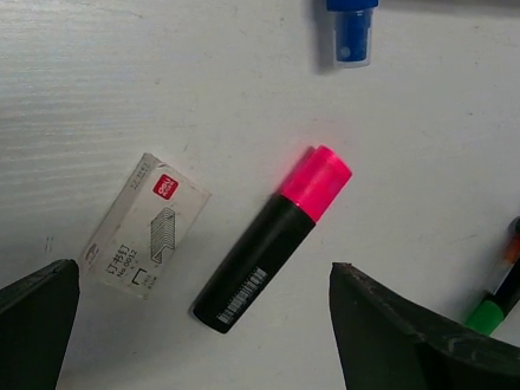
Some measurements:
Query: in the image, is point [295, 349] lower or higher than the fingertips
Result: Lower.
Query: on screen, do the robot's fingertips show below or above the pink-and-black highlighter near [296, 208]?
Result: Below.
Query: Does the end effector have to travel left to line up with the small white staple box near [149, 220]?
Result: Yes.
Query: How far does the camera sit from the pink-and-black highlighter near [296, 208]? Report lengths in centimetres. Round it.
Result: 23
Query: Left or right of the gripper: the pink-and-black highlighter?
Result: right
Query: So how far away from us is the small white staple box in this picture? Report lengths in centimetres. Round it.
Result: 19
